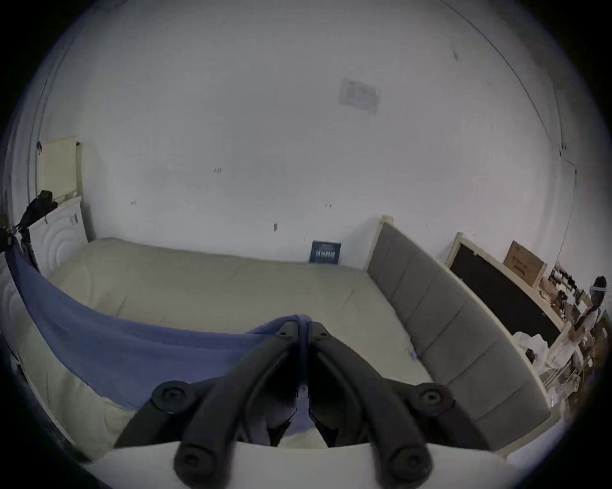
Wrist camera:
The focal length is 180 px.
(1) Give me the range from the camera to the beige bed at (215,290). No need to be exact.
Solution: 0.69 metres from the camera.
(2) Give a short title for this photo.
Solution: Gripper holding fabric in a bedroom
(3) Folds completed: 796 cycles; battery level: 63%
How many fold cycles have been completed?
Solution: 796 fold cycles have been completed.
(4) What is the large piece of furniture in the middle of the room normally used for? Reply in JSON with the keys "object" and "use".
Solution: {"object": "bed", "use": "sleeping and resting"}
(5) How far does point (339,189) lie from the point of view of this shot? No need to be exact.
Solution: Somewhere near 0.92 metres.
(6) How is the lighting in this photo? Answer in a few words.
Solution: Dim and fairly even
